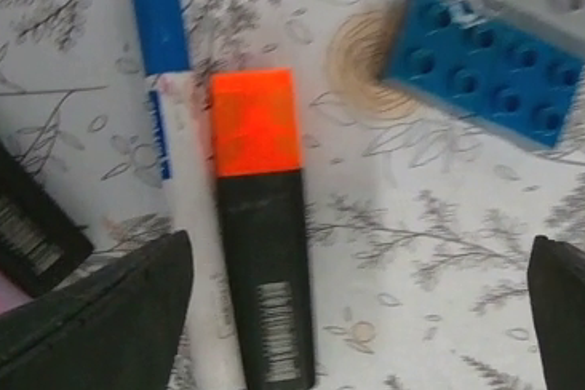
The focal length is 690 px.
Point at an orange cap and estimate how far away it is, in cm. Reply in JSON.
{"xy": [256, 143], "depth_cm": 21.4}
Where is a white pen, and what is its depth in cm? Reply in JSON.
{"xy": [171, 82], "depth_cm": 21.0}
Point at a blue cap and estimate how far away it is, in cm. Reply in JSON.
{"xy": [157, 7], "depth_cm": 20.9}
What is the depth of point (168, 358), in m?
0.140
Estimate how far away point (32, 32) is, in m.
0.214
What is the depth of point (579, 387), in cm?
11.6
